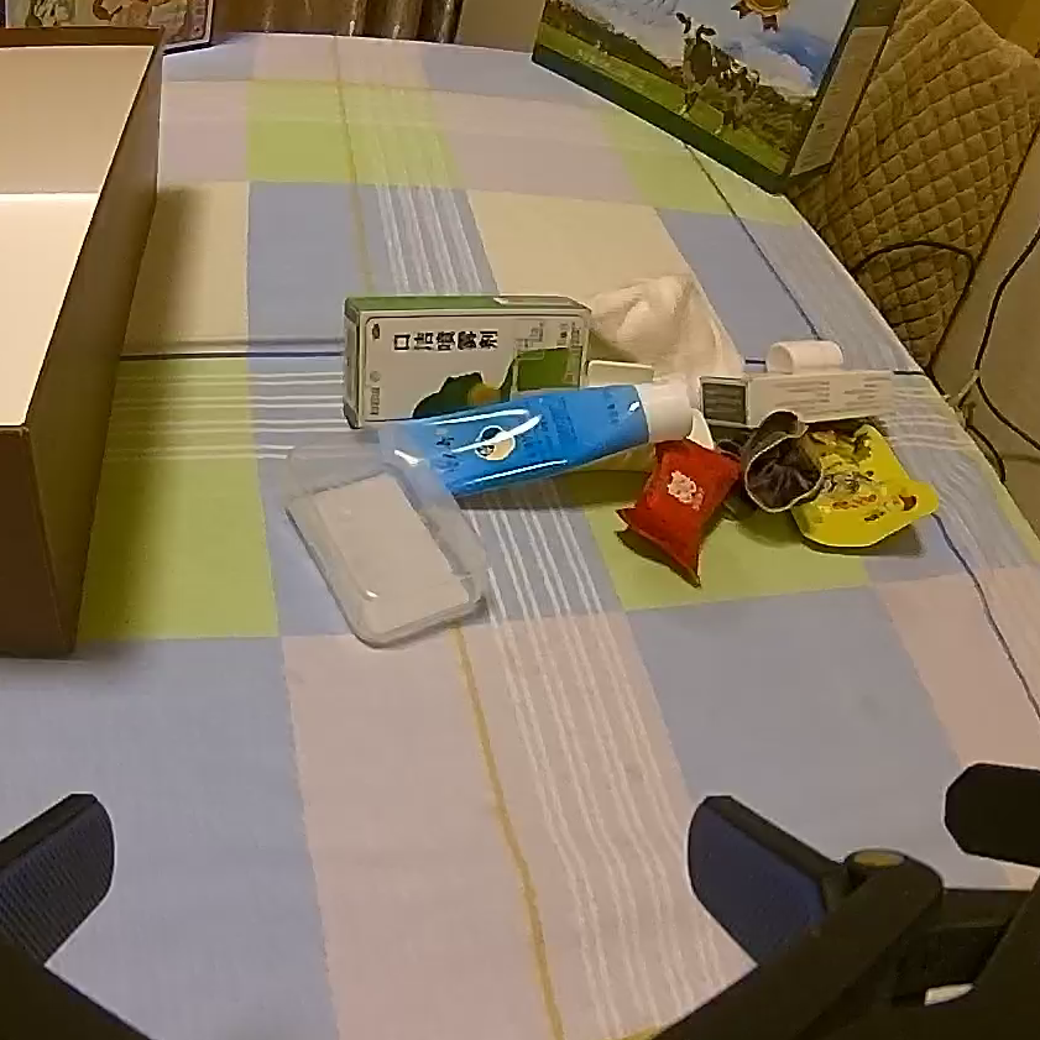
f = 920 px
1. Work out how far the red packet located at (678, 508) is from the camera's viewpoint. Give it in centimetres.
Approx. 39.8 cm
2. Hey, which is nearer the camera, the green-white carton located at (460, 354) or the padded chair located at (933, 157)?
The green-white carton
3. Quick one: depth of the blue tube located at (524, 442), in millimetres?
Approx. 402 mm
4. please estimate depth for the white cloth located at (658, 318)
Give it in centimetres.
Approx. 45.6 cm
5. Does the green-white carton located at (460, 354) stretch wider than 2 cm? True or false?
True
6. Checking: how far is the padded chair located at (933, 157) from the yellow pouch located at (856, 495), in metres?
Approx. 0.717 m
